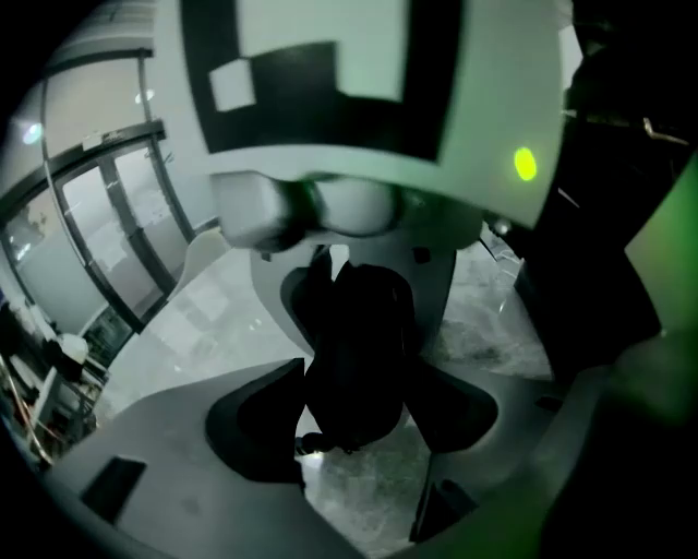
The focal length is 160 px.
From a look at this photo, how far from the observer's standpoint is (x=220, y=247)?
576 mm

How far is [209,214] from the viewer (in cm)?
228.5

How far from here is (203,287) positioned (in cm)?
32.0
